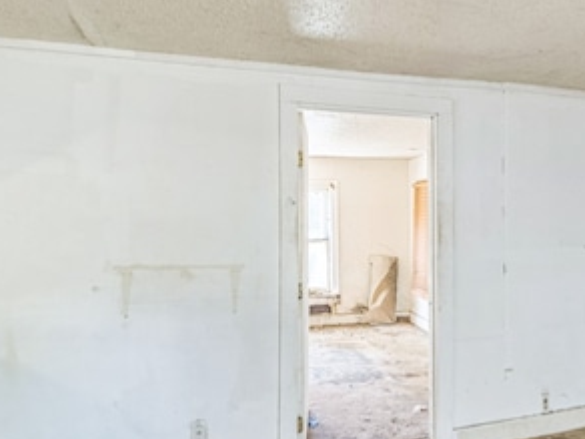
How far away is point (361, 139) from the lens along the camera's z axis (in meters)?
5.83

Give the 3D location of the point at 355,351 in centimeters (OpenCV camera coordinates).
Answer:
(70, 140, 583)

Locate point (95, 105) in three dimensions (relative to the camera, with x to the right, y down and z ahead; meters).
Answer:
(-0.93, -0.56, 2.90)

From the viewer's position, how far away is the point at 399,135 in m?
5.49

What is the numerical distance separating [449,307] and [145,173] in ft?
6.15

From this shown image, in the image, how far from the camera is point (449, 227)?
3.27m

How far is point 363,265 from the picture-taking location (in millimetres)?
7587

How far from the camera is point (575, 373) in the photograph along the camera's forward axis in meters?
3.43

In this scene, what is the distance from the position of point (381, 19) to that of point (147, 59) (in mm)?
1284

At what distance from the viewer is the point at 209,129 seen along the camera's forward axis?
2989 mm

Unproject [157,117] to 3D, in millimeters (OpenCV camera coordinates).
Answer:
(-650, -516, 2947)

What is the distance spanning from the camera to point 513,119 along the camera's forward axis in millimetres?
3349

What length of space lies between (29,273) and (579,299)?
10.5 feet

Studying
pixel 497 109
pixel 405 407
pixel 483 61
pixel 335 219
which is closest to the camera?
pixel 483 61

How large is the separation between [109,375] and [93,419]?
22cm

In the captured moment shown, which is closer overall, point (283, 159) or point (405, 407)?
point (283, 159)

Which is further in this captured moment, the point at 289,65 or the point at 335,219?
the point at 335,219

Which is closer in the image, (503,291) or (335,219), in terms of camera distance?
(503,291)

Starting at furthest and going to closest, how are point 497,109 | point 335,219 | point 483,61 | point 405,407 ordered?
point 335,219 > point 405,407 > point 497,109 > point 483,61

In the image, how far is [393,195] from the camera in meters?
7.60

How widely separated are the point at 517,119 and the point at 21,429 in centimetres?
317

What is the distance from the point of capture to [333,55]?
278 centimetres

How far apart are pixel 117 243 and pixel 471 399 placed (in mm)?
2225
